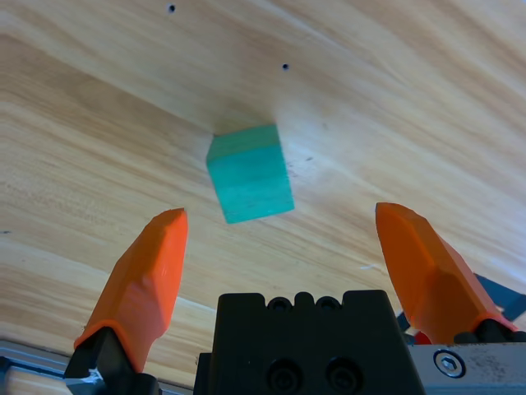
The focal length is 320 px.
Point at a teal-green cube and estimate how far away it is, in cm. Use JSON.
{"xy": [245, 160], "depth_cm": 16.6}
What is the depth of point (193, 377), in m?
0.318
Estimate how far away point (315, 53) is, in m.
0.180
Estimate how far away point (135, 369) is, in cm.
8.5
